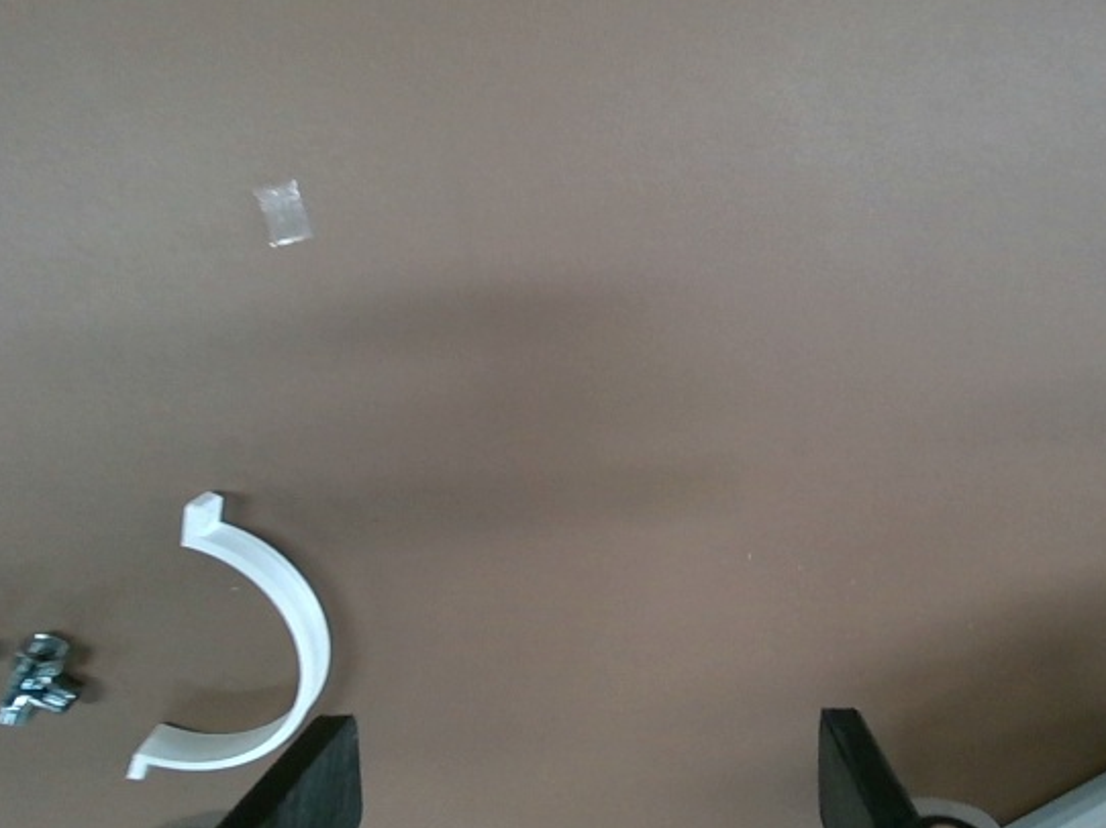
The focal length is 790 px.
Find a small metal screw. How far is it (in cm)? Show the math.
Pixel: (39, 678)
Edge pixels: (35, 712), (60, 634)
Span in the image = √((60 - 35)² + (712 - 634)²) = 82 px
True span ≈ 4.8 cm
Depth = focal length × true span / span in the image = 790 × 4.8 / 82 = 46.2 cm
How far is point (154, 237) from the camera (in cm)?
41.1
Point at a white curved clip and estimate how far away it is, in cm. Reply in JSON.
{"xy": [311, 643], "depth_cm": 46.3}
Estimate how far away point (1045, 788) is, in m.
0.501
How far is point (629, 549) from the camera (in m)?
0.458
